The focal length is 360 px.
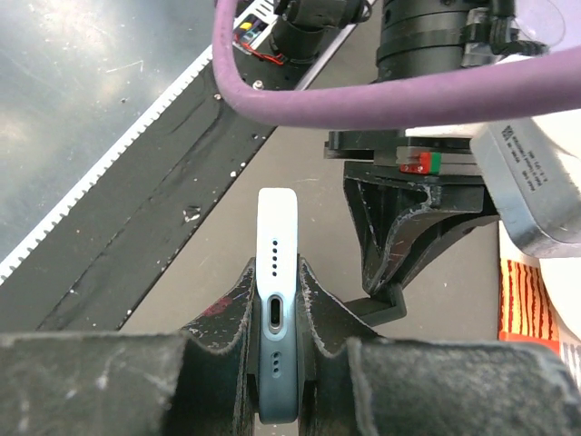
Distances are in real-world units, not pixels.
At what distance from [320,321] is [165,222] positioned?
33.3 cm

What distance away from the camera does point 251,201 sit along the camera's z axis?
41.6 centimetres

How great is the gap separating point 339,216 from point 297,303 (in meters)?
0.34

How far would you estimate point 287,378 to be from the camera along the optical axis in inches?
3.97

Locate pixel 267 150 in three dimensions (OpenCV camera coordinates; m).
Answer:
(-0.028, -0.086, 0.436)

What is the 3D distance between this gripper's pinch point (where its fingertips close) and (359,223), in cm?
9.2

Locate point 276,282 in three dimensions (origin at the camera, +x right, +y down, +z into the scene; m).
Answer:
(-0.004, 0.018, 0.105)

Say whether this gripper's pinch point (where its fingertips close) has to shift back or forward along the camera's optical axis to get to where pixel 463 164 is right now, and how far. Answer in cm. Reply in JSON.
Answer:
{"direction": "back", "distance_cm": 2.0}

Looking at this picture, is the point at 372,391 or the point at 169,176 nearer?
the point at 372,391

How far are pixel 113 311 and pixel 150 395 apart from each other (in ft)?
1.22

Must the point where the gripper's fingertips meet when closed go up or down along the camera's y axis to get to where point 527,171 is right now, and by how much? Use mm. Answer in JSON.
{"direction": "up", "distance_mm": 33}

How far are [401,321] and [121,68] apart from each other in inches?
17.54

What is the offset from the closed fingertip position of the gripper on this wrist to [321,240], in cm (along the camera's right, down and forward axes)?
(4.1, 0.3, 27.3)

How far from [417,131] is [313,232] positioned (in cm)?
29.9

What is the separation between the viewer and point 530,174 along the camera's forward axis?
8.7 centimetres

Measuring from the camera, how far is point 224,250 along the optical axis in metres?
0.40

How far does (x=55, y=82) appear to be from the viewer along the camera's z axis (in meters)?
0.40

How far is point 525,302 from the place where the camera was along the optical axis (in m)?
0.45

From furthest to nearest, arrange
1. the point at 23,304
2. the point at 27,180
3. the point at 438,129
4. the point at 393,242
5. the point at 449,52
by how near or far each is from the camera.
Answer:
the point at 27,180
the point at 23,304
the point at 393,242
the point at 449,52
the point at 438,129

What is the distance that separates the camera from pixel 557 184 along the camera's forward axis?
3.16 inches

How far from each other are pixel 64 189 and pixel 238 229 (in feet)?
0.61

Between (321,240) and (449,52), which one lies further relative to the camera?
(321,240)

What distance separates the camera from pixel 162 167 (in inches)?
15.64

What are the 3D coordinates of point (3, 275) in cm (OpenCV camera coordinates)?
(-27.8, 5.3, 34.0)

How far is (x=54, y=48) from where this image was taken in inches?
15.91

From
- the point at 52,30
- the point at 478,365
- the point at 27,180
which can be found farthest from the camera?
the point at 52,30

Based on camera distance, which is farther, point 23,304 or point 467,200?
point 23,304
